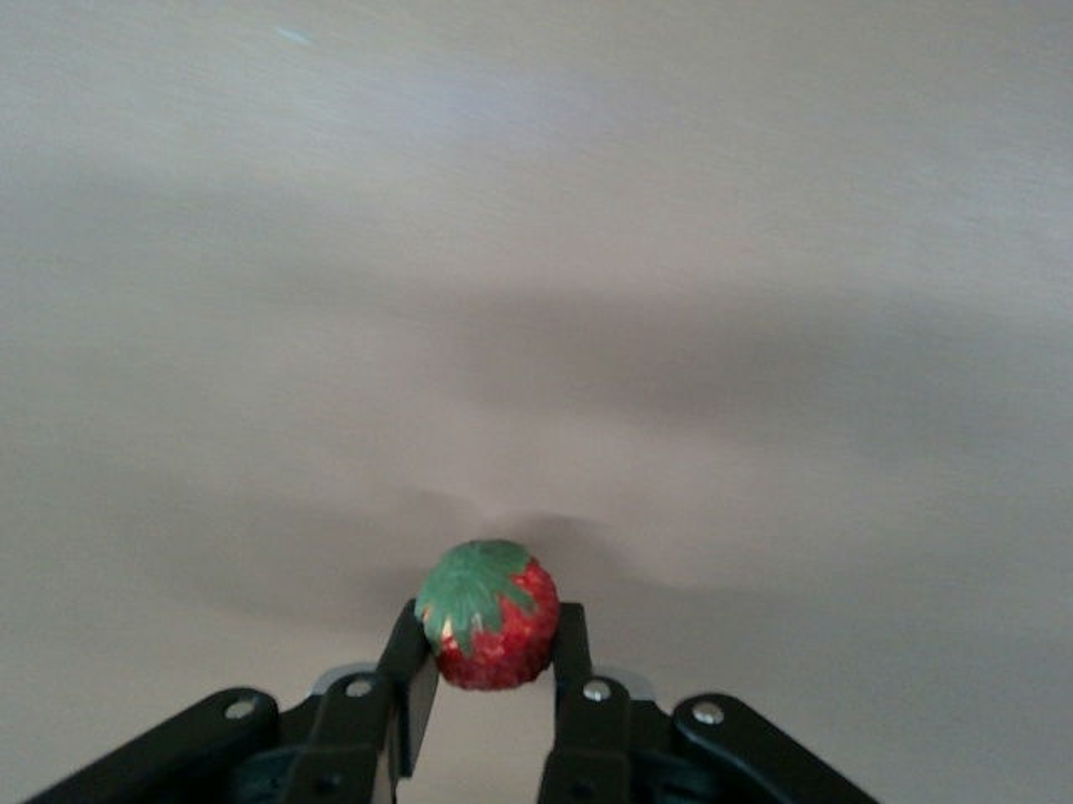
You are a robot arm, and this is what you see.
Does the strawberry near (488, 615) fit in 70 mm of space side to side? Write 1 for yes and 0 for no.
Answer: 1
